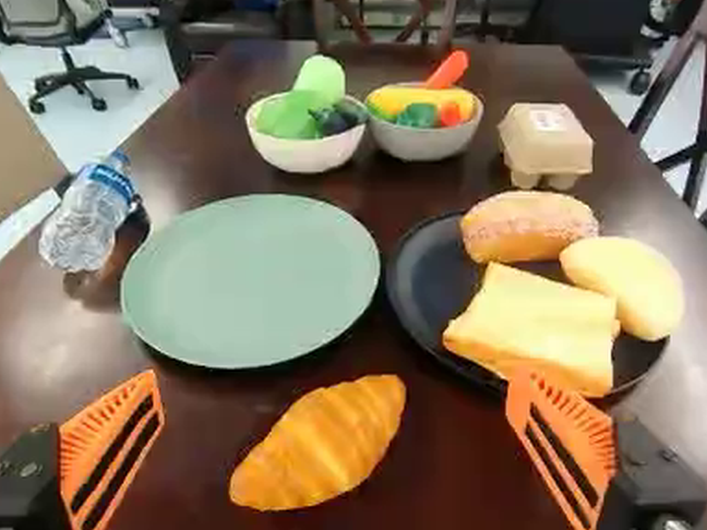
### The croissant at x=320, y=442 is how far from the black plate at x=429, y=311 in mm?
177 mm

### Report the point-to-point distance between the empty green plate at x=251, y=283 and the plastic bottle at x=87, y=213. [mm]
185 mm

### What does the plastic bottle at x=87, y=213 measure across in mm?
64 mm

